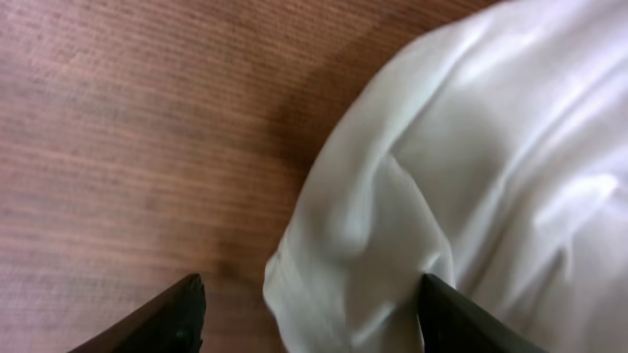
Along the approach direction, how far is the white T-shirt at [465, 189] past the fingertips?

Roughly 1.0 in.

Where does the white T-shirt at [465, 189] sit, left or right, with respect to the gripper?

Right.

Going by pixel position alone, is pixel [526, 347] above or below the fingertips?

Below.

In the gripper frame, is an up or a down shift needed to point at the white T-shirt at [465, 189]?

Up.

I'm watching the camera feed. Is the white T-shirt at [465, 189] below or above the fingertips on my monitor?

Above.

